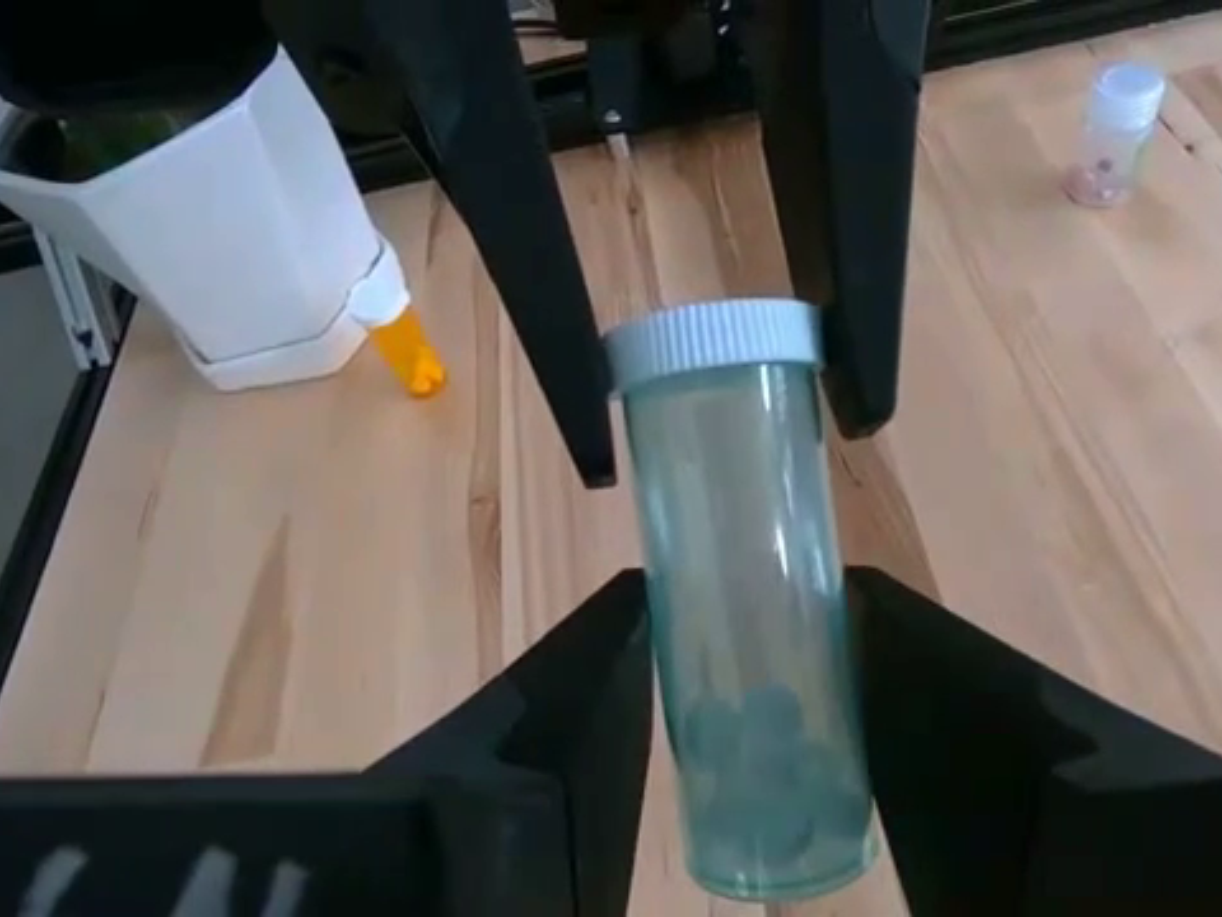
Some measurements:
If a plate must go to the right of both the white ribbed cap near (729, 332) and the white round cap near (1131, 85) in the image, which one must it go beside, the white ribbed cap near (729, 332) or the white round cap near (1131, 85)? Format: JSON
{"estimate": "the white round cap"}
Rebuilding this photo as paper cutout layers, should the white ribbed cap near (729, 332) be placed in front of the white round cap near (1131, 85)? Format: JSON
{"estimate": "yes"}
Would sliding the white round cap near (1131, 85) leftward in the image start closing the horizontal gap to the white ribbed cap near (729, 332)? Format: JSON
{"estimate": "yes"}
If y coordinates were measured upward from the bottom edge of the photo, which of the white round cap near (1131, 85) or the white ribbed cap near (729, 332) would have the larger y? Format: JSON
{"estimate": "the white round cap"}
If a torch held at the camera lights two identical objects, which ends up lit more weakly, the white round cap near (1131, 85) or the white ribbed cap near (729, 332)? Format: JSON
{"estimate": "the white round cap"}
